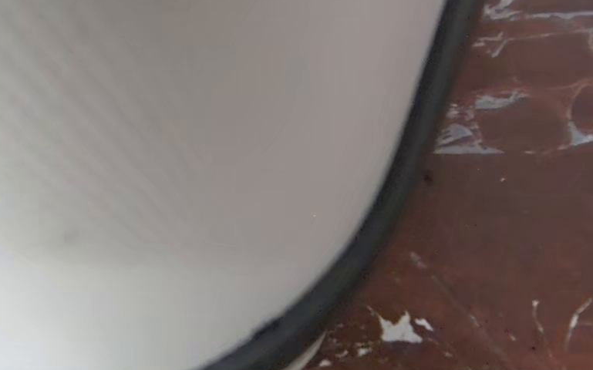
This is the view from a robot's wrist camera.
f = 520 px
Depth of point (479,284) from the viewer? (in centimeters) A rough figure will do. 19 centimeters
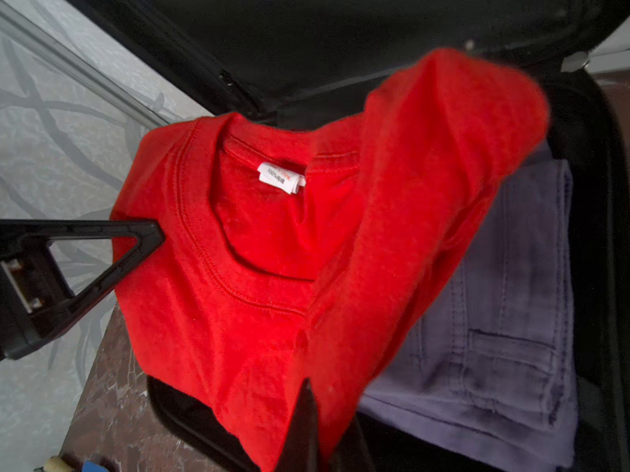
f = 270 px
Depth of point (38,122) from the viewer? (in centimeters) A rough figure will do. 51 centimeters
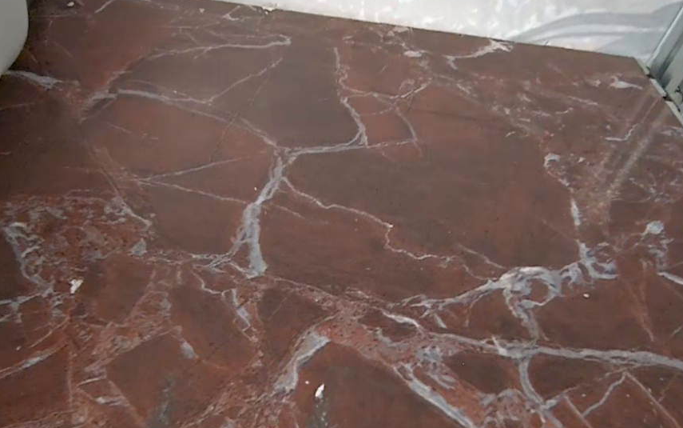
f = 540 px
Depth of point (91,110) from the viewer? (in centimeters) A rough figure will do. 28 centimeters
